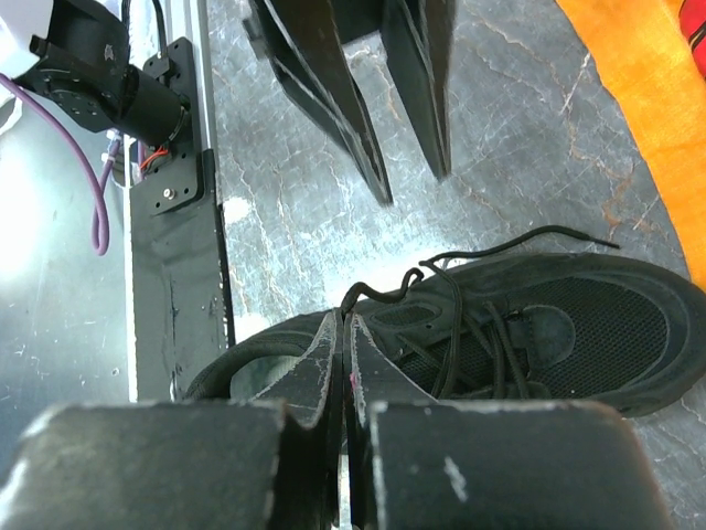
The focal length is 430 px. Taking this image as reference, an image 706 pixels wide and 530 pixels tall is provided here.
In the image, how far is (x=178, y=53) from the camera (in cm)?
46.9

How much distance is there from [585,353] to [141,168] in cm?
45.4

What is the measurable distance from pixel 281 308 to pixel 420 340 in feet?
0.581

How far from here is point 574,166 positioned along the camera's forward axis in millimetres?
275

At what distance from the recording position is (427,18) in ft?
0.517

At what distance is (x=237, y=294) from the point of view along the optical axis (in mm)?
382

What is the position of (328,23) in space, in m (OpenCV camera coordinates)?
(-0.008, -0.083, 0.148)

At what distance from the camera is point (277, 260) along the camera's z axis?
1.210ft

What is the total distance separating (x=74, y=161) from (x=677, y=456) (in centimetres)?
65.4

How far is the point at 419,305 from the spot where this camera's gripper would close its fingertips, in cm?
8.8

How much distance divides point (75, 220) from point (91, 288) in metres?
0.099

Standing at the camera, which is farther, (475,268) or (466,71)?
(466,71)

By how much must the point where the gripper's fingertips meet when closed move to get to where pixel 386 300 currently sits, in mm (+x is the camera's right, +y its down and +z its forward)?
(22, -1, 96)

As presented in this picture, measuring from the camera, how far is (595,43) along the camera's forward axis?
10.92 inches

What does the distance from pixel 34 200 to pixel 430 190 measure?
543 millimetres

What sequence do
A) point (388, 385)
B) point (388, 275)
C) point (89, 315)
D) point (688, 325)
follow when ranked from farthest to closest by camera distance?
point (89, 315), point (388, 275), point (688, 325), point (388, 385)

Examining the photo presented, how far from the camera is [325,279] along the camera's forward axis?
1.125 ft

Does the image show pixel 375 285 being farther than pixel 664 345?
Yes

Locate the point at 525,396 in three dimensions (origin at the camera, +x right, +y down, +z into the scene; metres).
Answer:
(0.077, 0.058, 0.189)

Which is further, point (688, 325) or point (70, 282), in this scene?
point (70, 282)

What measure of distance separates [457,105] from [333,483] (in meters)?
0.309

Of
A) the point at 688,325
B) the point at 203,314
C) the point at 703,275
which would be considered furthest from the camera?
the point at 203,314

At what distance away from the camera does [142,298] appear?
0.432 meters

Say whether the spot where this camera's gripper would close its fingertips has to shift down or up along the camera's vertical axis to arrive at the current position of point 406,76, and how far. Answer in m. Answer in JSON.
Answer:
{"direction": "up", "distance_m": 0.104}

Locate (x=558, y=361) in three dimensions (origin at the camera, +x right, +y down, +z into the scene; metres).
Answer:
(0.094, 0.043, 0.194)

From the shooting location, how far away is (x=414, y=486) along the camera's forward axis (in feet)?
0.101

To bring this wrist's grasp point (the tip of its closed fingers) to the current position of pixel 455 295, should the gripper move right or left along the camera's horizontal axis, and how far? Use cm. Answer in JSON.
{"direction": "right", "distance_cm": 5.5}
